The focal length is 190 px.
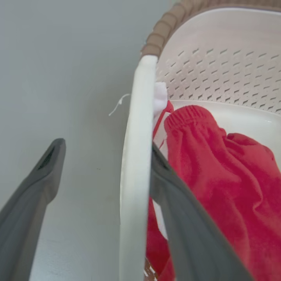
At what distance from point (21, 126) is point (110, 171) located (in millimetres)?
145

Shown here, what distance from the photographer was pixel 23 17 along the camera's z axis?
0.843ft

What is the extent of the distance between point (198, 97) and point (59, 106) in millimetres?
184

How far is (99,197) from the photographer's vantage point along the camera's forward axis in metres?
0.266

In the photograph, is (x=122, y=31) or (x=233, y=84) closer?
(x=233, y=84)

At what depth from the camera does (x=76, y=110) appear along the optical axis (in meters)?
0.269

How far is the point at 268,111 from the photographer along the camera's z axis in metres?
0.266

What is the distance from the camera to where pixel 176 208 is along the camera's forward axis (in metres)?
0.075

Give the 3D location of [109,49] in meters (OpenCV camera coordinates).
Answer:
(-0.047, -0.143, 0.292)

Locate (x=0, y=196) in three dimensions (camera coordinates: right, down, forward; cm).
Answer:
(-18.9, 7.8, 22.6)

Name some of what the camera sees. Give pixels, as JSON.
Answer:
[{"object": "red garment", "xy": [229, 183]}]

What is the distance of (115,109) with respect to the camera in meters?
0.284

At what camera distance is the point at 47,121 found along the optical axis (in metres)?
0.255

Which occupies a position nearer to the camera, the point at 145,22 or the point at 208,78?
the point at 208,78

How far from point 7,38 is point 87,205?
279 millimetres

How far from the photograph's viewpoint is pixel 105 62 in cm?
28.8

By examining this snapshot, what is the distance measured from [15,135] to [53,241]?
0.518 ft
